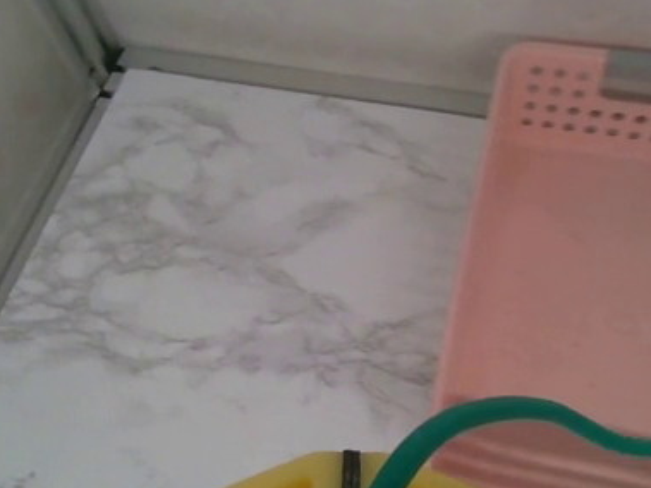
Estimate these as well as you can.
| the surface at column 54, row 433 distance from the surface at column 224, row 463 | 116 millimetres. |
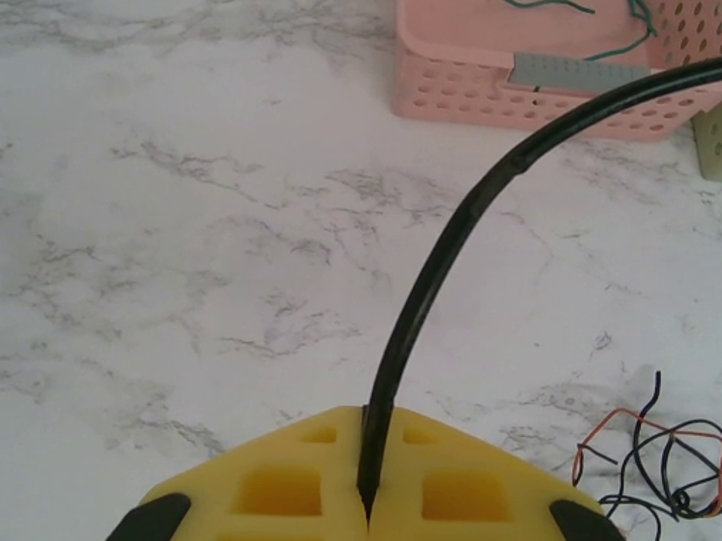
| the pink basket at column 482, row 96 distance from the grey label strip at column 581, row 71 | 61 millimetres. |
